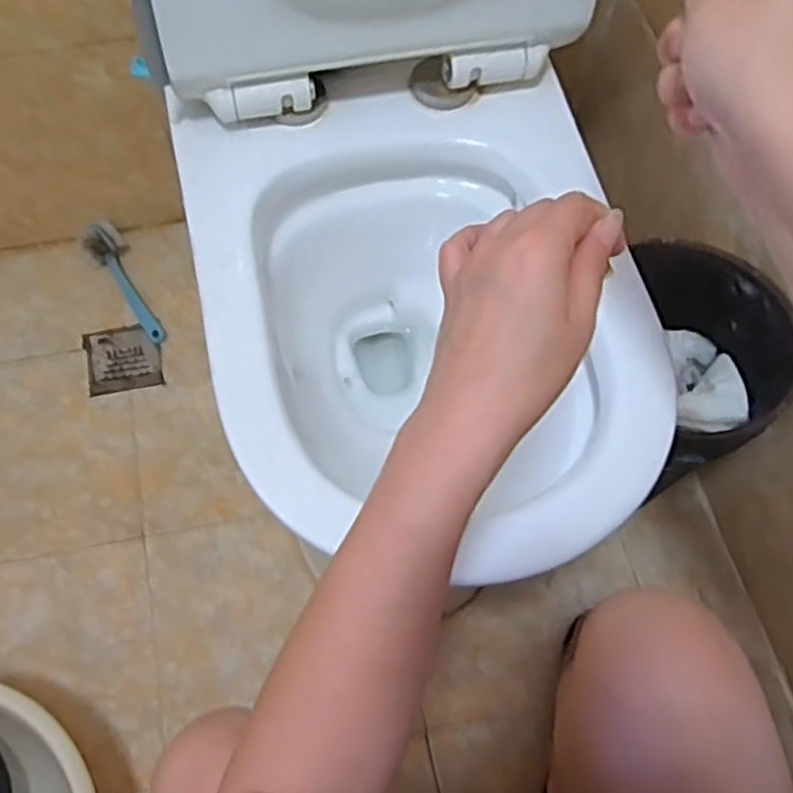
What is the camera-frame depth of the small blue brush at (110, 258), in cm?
104.0
